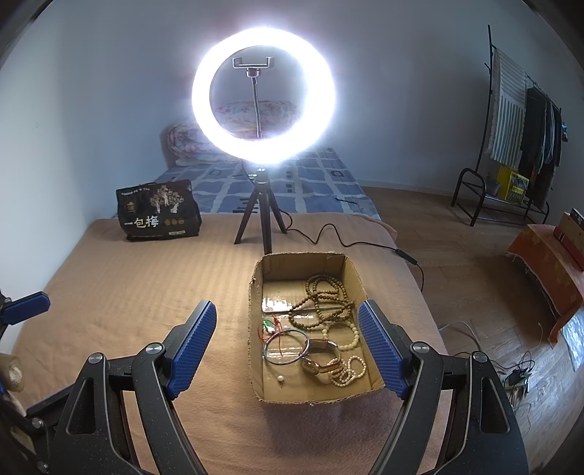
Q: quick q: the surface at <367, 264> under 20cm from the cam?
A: no
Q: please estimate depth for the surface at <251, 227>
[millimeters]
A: 604mm
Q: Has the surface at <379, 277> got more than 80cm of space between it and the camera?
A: no
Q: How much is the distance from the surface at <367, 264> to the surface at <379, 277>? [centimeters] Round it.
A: 4cm
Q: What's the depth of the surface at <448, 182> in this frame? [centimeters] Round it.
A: 163cm
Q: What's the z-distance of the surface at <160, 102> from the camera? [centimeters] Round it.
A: 91cm
